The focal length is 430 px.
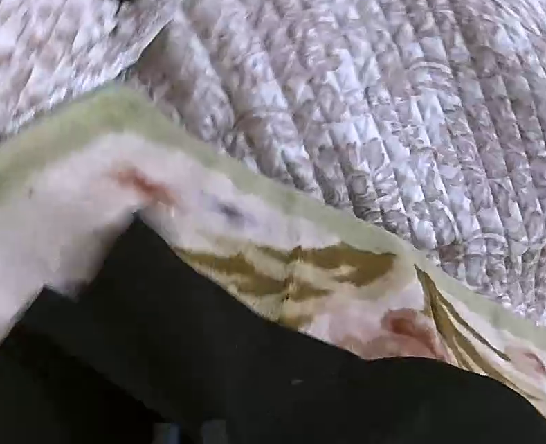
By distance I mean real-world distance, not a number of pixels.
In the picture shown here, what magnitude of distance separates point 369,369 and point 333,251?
0.18m

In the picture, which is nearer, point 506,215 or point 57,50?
point 57,50

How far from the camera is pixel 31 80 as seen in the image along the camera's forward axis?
0.894 ft

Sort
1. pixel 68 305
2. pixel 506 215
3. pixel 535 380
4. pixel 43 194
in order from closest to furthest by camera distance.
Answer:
pixel 68 305 → pixel 43 194 → pixel 535 380 → pixel 506 215

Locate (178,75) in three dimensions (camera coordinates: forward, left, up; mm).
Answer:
(452, 97, 168)

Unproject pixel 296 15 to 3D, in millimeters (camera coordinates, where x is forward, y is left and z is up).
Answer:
(455, -37, 241)

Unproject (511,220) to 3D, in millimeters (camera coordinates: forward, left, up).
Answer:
(519, -326, 20)

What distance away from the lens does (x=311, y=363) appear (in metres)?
0.21

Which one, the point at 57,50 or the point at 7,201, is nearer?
the point at 7,201

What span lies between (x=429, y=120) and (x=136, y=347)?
1.561 ft

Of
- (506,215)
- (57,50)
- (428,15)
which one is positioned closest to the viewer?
(57,50)

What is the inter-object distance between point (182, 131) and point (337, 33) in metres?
0.22

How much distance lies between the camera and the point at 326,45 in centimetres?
46.9

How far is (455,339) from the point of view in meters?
0.38

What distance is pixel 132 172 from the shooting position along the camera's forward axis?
0.31 m

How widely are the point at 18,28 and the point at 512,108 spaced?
54.6 centimetres

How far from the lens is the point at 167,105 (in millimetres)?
470

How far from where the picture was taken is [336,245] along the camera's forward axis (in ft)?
1.33

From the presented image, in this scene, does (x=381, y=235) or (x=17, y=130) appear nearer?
(x=17, y=130)

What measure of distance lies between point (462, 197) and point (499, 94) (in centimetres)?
15.1

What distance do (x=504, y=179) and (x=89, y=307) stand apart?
53.9cm

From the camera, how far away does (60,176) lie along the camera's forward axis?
24.2cm

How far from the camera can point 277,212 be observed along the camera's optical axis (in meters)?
0.40
